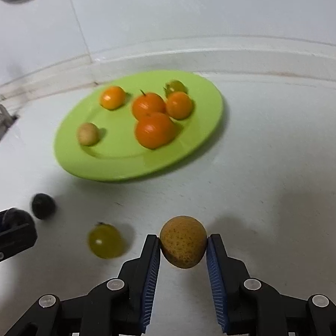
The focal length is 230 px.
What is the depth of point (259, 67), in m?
0.320
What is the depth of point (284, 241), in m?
0.163
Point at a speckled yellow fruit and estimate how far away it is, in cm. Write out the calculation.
Location: (183, 246)
Opposite edges: (183, 216), (183, 269)
Apparent size = 269 - 216 = 53 px
Real size: about 2.7 cm
Distance from the camera = focal length * real size / apparent size = 230 * 2.7 / 53 = 11.7 cm
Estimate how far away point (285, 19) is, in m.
0.258
